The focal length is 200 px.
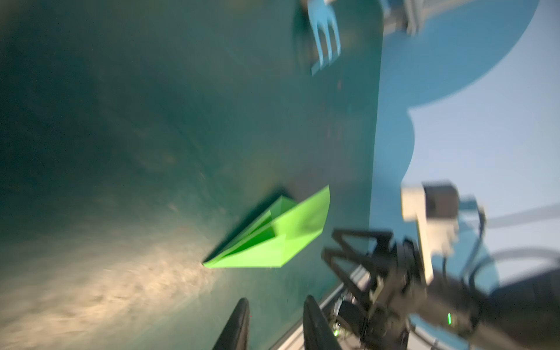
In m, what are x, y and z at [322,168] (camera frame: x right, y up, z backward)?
(0.087, 0.032, -0.371)

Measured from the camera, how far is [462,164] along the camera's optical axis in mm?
526

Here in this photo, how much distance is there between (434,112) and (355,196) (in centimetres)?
32.0

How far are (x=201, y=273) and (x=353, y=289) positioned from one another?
0.169 meters

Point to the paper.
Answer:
(278, 242)

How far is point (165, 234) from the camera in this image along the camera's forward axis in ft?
0.552

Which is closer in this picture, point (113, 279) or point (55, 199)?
point (55, 199)

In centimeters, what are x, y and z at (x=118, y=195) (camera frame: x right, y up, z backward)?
(-11.4, -0.6, -14.1)

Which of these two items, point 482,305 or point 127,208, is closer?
point 127,208

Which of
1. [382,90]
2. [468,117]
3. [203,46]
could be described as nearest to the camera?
[203,46]

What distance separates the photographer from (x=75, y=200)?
12.5 cm

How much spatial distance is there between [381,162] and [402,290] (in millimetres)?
515

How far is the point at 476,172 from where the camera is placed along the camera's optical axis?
514mm

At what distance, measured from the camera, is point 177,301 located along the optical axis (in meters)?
0.182

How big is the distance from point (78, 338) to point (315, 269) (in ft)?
1.097

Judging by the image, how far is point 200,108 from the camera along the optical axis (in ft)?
0.597

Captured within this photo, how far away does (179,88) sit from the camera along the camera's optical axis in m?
0.166

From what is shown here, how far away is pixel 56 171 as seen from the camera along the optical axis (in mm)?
118
